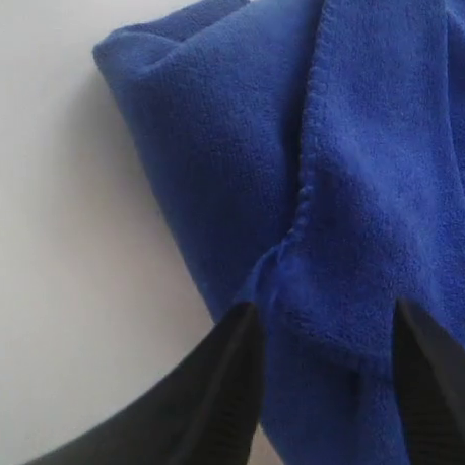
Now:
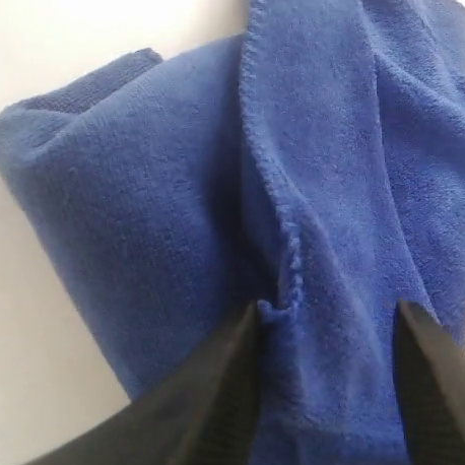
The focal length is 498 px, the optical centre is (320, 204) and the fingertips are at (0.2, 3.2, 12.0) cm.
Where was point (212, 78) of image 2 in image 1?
[298, 19]
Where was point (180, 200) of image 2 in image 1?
[267, 127]
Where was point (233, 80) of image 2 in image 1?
[315, 22]
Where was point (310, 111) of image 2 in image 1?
[384, 57]
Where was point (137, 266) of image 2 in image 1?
[231, 182]
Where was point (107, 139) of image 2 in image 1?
[211, 63]
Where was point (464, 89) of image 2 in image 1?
out of view
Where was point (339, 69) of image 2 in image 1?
[414, 20]
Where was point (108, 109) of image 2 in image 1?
[211, 36]
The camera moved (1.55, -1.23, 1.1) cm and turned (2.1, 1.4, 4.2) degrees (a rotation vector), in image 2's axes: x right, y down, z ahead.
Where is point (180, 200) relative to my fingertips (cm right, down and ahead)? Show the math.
In image 1: (267, 127)
Lens distortion: small
Corrected for the turn = (267, 127) rotated by (-2.1, -1.4, -4.2) degrees = (250, 150)
Disparity in x = 250 − 180 = 70 px
Pixels from centre = 250 − 320 = -70 px
Depth = (focal length × move right − pixels from centre × move ahead) ÷ disparity = (498 × 1.55 − (-70) × 1.1) ÷ 70 = (771.9 − (-77)) ÷ 70 = 848.9 ÷ 70 = 12.1 cm
Right of the camera = (x − centre x) × depth ÷ focal length = (180 − 320) × 12.1 ÷ 498 = -3.4 cm
Down from the camera = (y − centre y) × depth ÷ focal length = (200 − 204) × 12.1 ÷ 498 = -0.1 cm
From the fingertips = (right, down, depth) − fingertips = (-3.4, -0.1, 12.1) − (0.2, 3.2, 12.0) = (-3.6, -3.3, 0.1) cm
Would closing now pinch that exact spot? no
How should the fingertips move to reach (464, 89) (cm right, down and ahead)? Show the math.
In image 1: out of view, so can't triangulate
Estimated depth ≈ 21.2 cm
Right of the camera = (x − centre x) × depth ÷ focal length = (464 − 320) × 21.2 ÷ 498 = 6.1 cm
Down from the camera = (y − centre y) × depth ÷ focal length = (89 − 204) × 21.2 ÷ 498 = -4.9 cm
From the fingertips = (right, down, depth) − fingertips = (6.1, -4.9, 21.2) − (0.2, 3.2, 12.0) = (5.9, -8.1, 9.2) cm
Would closing now pinch that exact spot? no
